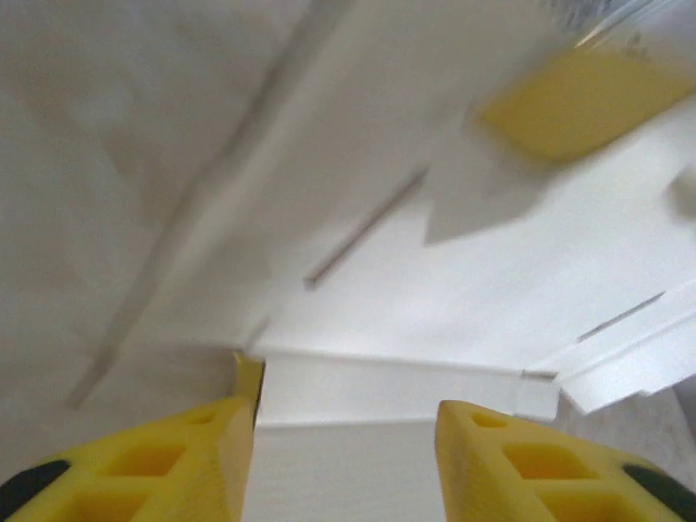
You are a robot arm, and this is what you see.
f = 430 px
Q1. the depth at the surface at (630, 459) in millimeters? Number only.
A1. 66

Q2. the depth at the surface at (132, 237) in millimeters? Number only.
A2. 153

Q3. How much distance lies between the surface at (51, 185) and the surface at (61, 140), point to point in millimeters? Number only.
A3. 18

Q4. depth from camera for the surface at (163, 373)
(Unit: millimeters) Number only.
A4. 145

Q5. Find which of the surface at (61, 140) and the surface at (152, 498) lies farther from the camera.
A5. surface at (61, 140)

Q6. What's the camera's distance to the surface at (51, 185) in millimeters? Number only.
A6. 141

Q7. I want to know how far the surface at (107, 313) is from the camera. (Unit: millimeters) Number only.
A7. 140

